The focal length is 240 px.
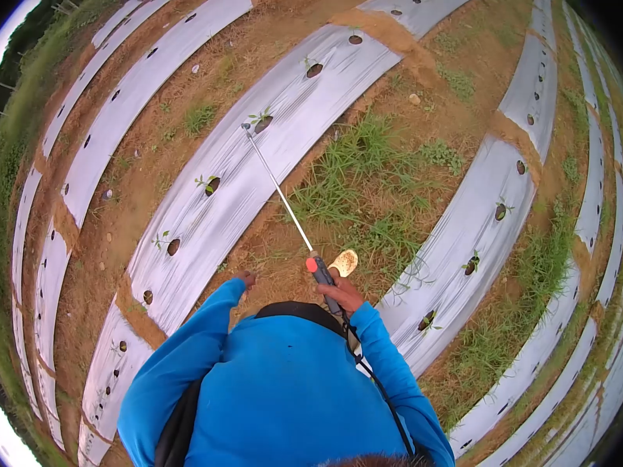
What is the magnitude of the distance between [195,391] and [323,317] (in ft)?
1.25

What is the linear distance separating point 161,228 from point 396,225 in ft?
4.35

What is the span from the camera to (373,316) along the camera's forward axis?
0.45 meters

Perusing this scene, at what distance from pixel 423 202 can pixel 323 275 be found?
0.96 meters

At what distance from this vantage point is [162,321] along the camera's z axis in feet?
3.95

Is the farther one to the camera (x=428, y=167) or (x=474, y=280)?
(x=428, y=167)

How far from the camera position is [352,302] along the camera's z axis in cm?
46.6

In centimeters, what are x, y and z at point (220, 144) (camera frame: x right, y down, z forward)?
(-48.2, -48.3, 115.9)

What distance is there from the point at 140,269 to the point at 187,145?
87.8 centimetres

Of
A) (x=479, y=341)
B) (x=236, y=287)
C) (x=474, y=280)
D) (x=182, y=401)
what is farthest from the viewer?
(x=479, y=341)

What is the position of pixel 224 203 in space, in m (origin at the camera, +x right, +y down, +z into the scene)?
(-0.444, -0.158, 1.168)

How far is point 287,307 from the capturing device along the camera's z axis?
0.55 meters

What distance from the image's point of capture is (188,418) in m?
0.16

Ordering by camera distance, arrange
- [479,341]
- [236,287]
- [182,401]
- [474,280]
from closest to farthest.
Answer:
[182,401] < [236,287] < [474,280] < [479,341]

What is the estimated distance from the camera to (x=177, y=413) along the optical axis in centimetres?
15.2

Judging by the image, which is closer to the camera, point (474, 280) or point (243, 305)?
point (474, 280)

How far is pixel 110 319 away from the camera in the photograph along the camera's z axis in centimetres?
128.2

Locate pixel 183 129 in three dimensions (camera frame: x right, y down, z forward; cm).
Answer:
(-86.2, -72.7, 135.8)

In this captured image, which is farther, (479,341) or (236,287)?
(479,341)

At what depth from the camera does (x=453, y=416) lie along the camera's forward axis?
1159 mm

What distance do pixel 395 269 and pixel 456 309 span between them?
42.8 centimetres

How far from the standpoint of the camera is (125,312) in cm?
121.6

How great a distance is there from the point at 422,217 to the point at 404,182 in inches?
8.67
